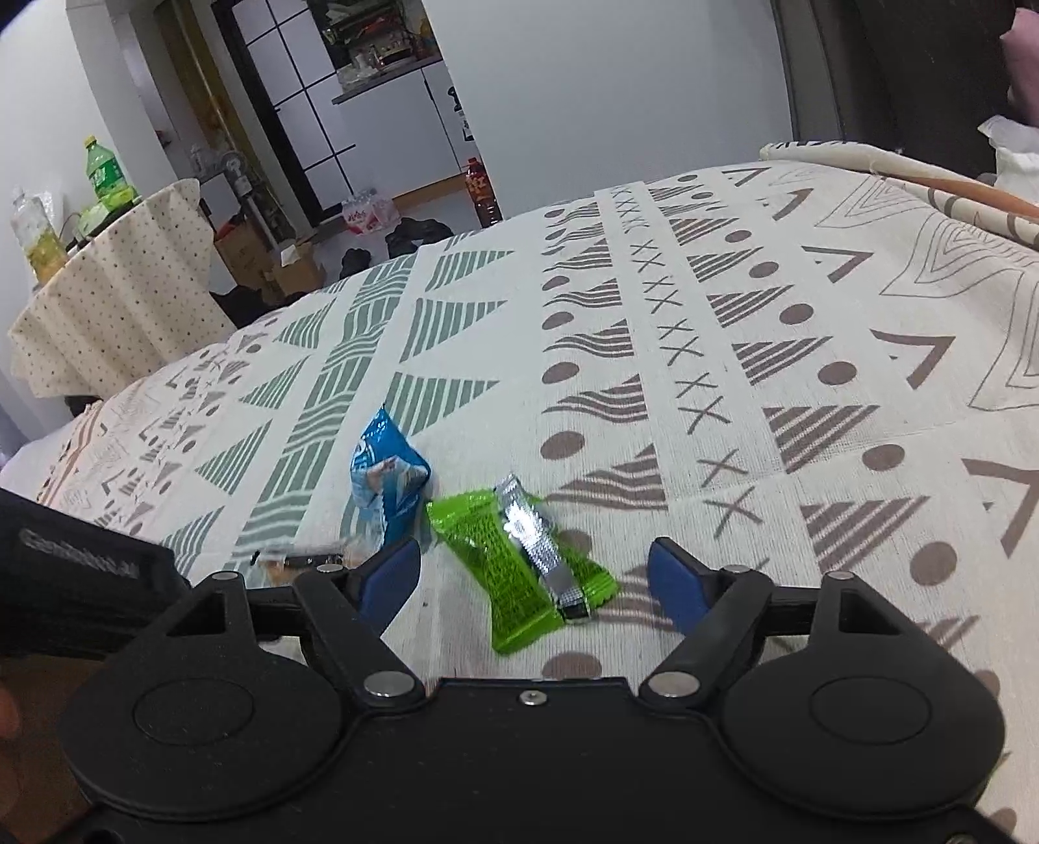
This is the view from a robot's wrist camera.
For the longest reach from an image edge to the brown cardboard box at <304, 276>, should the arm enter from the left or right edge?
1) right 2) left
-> 1
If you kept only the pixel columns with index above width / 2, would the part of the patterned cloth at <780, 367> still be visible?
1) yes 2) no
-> 1
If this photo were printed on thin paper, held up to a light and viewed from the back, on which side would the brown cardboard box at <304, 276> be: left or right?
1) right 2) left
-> 1
